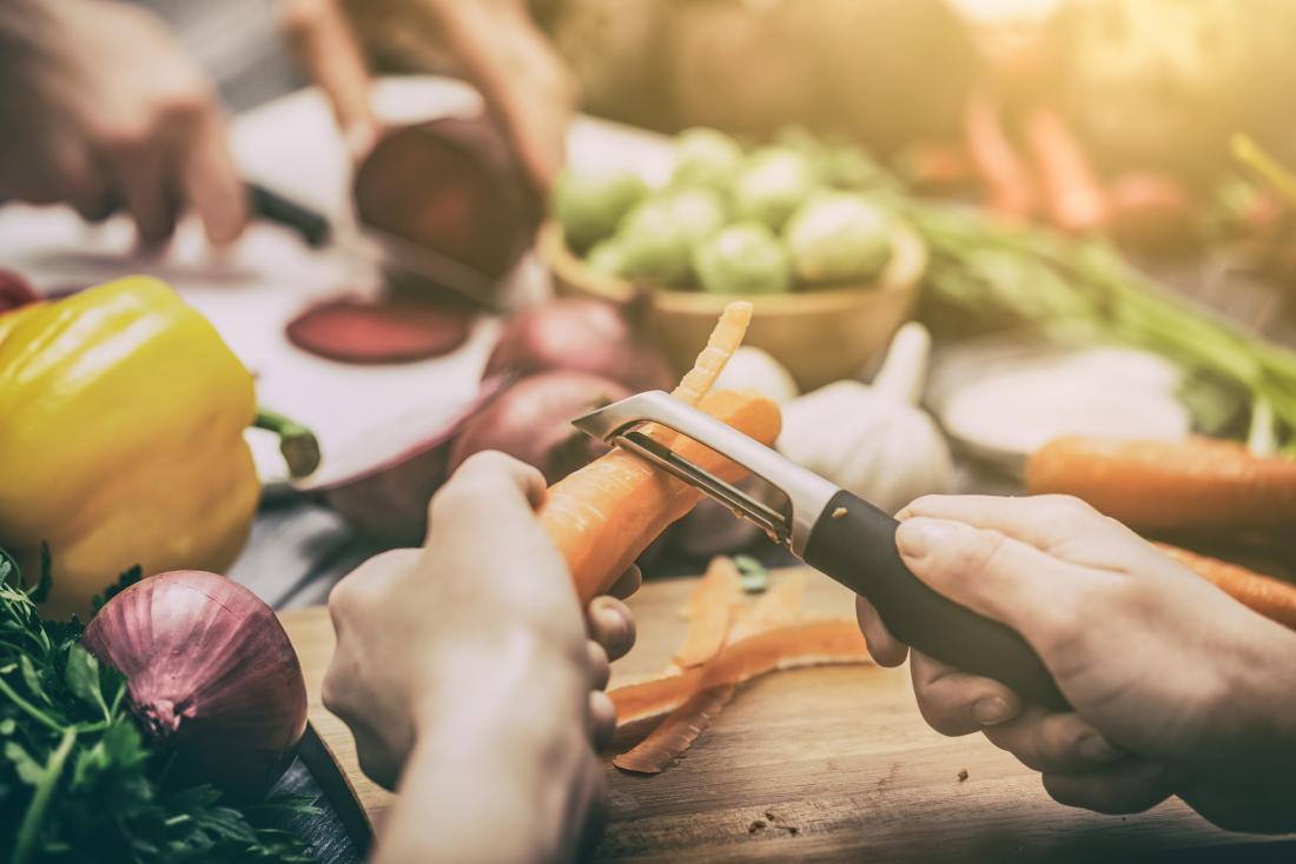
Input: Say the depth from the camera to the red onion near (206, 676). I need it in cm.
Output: Approximately 47.8cm.
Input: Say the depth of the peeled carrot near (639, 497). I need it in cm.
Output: Approximately 50.0cm.
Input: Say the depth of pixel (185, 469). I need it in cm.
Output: Approximately 58.6cm.
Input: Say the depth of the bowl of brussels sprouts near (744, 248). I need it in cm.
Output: Approximately 75.7cm.
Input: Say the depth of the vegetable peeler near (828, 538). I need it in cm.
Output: Approximately 46.7cm.
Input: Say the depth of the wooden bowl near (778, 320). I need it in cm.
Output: Approximately 75.1cm.
